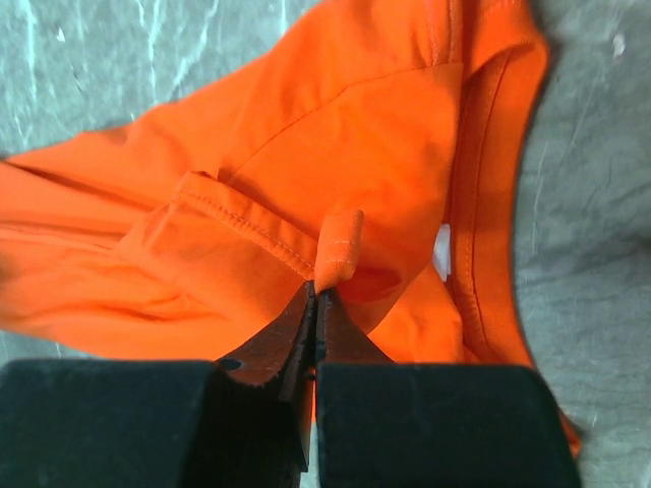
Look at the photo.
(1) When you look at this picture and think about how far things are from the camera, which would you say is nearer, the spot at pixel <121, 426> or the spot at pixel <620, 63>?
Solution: The spot at pixel <121, 426>
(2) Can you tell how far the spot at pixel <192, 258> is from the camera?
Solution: Approximately 23.2 centimeters
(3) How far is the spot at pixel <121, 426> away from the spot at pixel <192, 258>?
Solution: Approximately 21.2 centimeters
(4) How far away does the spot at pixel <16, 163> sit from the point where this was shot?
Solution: Approximately 35.2 centimeters
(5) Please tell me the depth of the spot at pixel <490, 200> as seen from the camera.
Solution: Approximately 17.8 centimeters
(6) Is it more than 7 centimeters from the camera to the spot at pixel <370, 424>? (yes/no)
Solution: No
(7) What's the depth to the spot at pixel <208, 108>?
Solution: Approximately 24.4 centimeters
